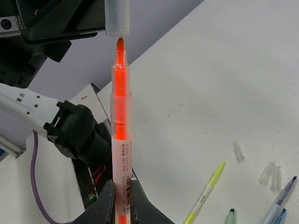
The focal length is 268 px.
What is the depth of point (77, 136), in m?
0.47
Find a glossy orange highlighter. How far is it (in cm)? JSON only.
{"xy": [120, 134], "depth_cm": 12.7}
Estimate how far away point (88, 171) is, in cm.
57.7
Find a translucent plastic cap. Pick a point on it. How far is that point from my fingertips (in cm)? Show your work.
Where the fingertips would meet: pixel (123, 180), depth ≈ 14.9 cm
Translucent plastic cap: pixel (115, 5), depth ≈ 10.7 cm
Forward = object depth - fingertip depth = 10.7 - 14.9 = -4.2 cm
Right of the fingertips ≈ -0.3 cm
Down from the fingertips ≈ -7.5 cm
Straight-line distance = sqrt(forward^2 + right^2 + down^2) = sqrt((-4.2)^2 + (-0.3)^2 + (-7.5)^2) = 8.6 cm
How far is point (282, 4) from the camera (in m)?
0.51
